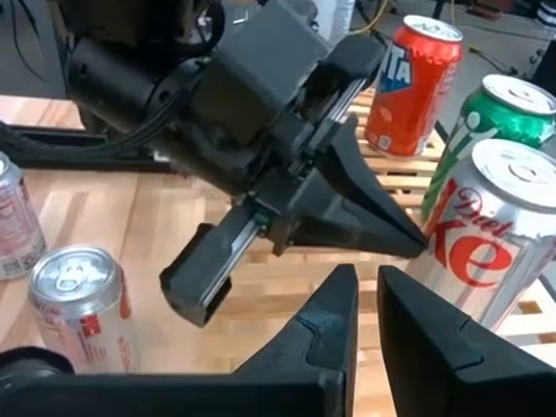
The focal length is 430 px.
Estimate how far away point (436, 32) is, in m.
0.369
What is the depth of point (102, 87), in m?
0.212
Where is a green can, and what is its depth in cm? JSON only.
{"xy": [509, 110], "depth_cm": 27.6}
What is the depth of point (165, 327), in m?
0.425
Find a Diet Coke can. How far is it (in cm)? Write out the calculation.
Position in the image: (500, 219)
Edge pixels: (442, 191), (547, 262)
Apparent size = √((547 − 442)² + (262 − 191)²) = 127 px
True size ≈ 6.0 cm
Depth = focal length × true size / apparent size = 430 × 6.0 / 127 = 20.3 cm
